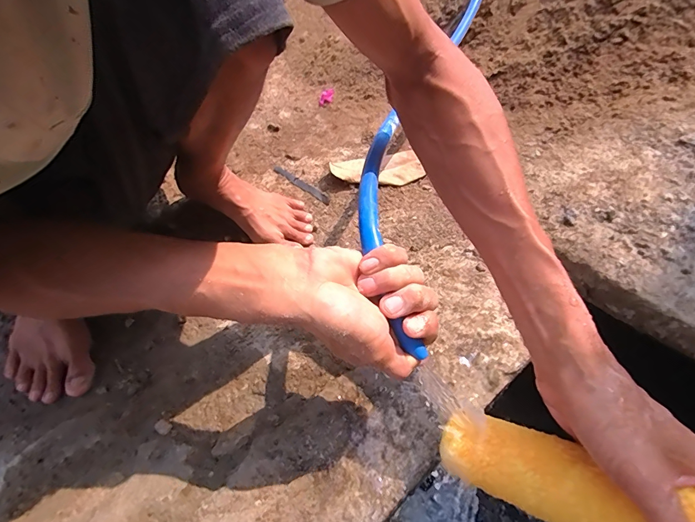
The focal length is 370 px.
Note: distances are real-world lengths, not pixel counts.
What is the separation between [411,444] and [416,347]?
0.432 ft

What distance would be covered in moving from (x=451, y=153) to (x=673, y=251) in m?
0.319

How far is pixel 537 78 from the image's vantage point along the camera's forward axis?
2.239ft

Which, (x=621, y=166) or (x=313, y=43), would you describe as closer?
(x=621, y=166)

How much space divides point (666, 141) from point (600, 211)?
0.179 meters

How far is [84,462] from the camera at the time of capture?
427mm

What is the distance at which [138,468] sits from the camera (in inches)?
16.04

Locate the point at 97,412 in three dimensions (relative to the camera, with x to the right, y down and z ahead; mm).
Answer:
(-314, 190, 467)

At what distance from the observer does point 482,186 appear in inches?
11.73

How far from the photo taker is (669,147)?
1.745ft

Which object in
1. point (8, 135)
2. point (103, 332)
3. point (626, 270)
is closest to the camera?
point (8, 135)

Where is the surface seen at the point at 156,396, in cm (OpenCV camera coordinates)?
(-24.2, 17.1, 47.1)

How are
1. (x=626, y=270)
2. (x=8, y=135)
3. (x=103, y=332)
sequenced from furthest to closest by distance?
1. (x=103, y=332)
2. (x=626, y=270)
3. (x=8, y=135)

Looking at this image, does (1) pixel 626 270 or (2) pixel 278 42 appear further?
(1) pixel 626 270

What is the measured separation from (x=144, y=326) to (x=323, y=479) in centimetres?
34.4

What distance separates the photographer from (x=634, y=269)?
1.387 feet

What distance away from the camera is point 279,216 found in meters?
0.602

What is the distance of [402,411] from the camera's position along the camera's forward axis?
38.9cm

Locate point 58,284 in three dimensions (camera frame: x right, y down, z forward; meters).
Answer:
(-0.220, 0.018, 0.282)

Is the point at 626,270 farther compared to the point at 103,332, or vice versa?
the point at 103,332

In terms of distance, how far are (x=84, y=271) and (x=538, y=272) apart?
0.343 meters

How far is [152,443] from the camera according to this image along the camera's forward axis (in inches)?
16.66

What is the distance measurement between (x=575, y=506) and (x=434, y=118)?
30.4 cm
